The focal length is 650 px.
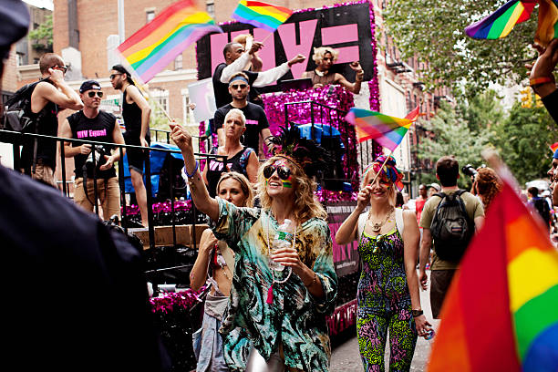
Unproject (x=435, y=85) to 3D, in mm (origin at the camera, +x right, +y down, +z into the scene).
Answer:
(4995, -3218, 20828)

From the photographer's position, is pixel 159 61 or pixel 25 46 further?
pixel 25 46

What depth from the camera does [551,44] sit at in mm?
3309

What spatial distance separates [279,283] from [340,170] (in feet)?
19.8

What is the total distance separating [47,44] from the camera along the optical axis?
6031 centimetres

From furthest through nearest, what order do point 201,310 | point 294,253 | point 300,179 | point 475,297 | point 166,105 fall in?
1. point 166,105
2. point 201,310
3. point 300,179
4. point 294,253
5. point 475,297

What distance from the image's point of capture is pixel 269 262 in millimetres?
4070

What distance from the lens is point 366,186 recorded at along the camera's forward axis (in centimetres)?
553

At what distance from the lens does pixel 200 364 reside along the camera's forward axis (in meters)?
4.96

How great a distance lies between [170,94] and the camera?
4581 centimetres

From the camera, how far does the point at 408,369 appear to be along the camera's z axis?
5.09 m

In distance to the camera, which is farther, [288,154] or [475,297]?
[288,154]

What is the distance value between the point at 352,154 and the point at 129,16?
42316 mm

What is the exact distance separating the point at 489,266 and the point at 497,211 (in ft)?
0.43

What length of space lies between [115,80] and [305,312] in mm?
4995

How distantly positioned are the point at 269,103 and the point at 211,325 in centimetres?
794

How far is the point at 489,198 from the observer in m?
6.82

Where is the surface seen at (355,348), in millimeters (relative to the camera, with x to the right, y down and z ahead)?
(1008, 2155, 8633)

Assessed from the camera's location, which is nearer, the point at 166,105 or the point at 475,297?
the point at 475,297

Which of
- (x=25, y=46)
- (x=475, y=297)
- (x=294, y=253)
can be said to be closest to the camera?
(x=475, y=297)

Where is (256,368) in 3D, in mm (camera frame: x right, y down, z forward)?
(-138, 1126, 4016)

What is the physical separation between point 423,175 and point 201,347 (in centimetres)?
4368

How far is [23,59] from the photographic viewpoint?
57.4 m
